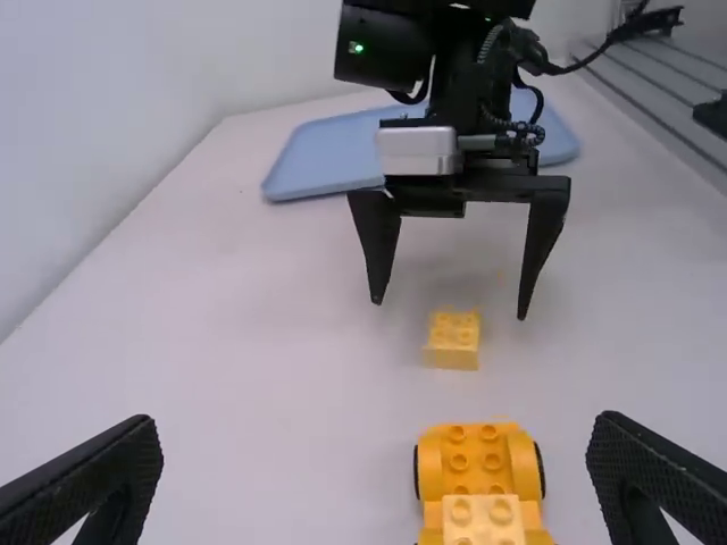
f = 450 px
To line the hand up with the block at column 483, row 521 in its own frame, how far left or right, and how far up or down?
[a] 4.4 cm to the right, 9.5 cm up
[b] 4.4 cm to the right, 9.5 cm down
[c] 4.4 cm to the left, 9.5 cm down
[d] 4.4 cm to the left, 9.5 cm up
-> [b]
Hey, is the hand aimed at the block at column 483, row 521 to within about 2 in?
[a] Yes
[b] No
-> [b]
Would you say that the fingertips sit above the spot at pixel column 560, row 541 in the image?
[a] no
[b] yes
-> [b]
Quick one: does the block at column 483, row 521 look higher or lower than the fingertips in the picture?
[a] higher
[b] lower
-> [b]
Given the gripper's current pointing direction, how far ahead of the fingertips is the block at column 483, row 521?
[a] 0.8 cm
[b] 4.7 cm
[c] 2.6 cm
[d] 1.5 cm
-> [b]
